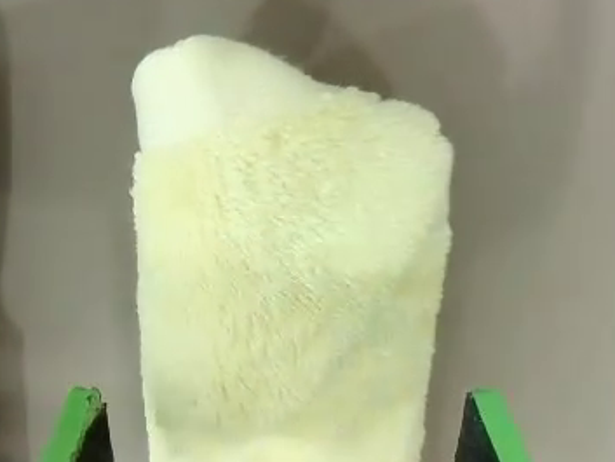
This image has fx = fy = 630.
Input: The spot at pixel (581, 0) and the yellow towel at pixel (290, 300): distance (inches)? Just the number.
Output: 4.6
Input: Which has the larger distance to the camera, the spot at pixel (441, 67) or the yellow towel at pixel (290, 300)?
Output: spot at pixel (441, 67)
Input: Let me know the depth of the spot at pixel (406, 379). [inches] Just the number.
Output: 5.8
Input: In this image, is the spot at pixel (474, 379) over 4.3 inches away from the camera?
Output: yes
Input: the depth at the spot at pixel (284, 297) (inches)? Just the number.
Output: 5.0
Input: For the spot at pixel (202, 328) and the spot at pixel (581, 0), which is farther from the camera?
Output: spot at pixel (581, 0)
